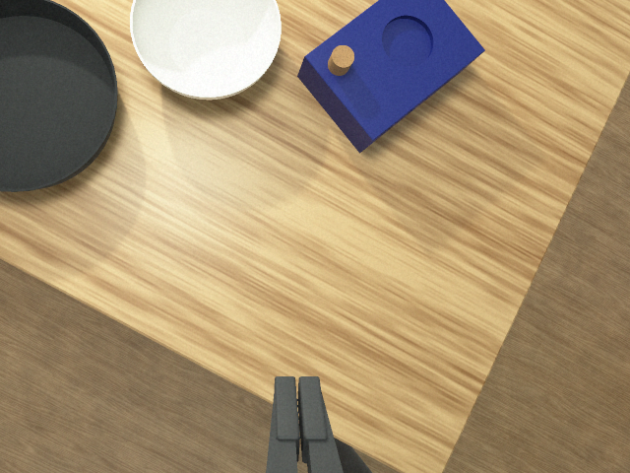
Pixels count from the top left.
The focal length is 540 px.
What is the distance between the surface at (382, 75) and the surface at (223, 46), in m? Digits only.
0.124
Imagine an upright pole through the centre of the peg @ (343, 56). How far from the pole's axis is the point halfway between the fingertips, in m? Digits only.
0.195
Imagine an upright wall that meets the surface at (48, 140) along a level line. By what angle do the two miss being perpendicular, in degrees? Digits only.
0
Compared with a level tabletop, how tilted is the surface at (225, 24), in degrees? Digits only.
0
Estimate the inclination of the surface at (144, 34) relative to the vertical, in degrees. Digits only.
35
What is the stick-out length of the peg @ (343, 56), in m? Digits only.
0.015
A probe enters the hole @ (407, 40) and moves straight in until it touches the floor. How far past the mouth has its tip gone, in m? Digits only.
0.005
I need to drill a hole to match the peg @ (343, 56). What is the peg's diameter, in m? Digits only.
0.016
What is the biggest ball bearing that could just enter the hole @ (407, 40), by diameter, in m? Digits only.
0.039
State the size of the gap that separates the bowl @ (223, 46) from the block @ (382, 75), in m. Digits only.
0.020
